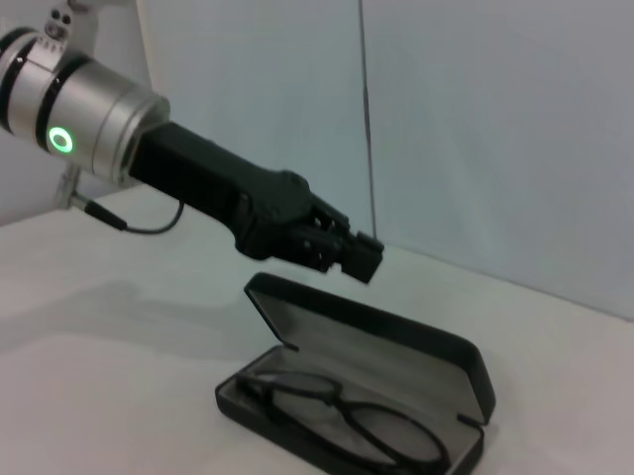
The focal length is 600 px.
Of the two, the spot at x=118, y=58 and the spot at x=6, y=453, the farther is the spot at x=118, y=58.
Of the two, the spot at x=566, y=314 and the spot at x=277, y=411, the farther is the spot at x=566, y=314.
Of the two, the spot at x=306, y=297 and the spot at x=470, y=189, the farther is the spot at x=470, y=189.
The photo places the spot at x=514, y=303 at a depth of 45.3 cm.
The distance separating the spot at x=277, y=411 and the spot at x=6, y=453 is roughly 16.6 cm.
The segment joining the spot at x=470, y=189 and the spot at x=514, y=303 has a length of 9.4 cm.
